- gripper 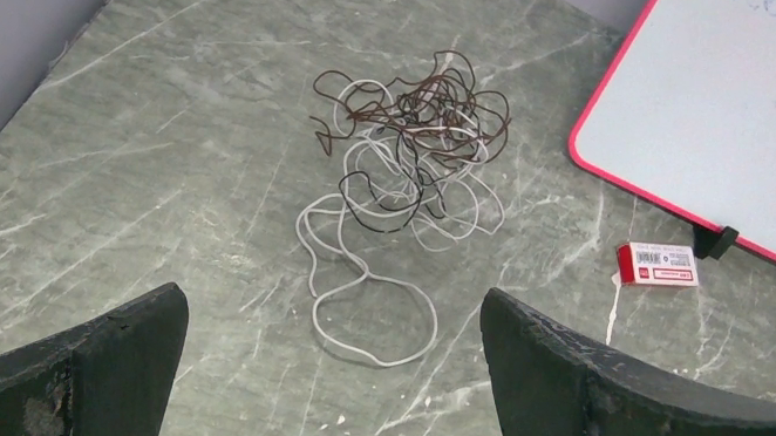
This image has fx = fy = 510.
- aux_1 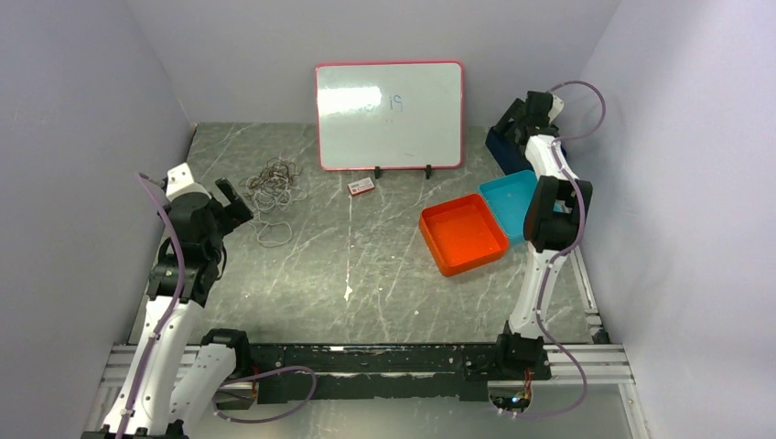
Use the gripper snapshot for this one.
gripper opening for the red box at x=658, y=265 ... 3.8 cm
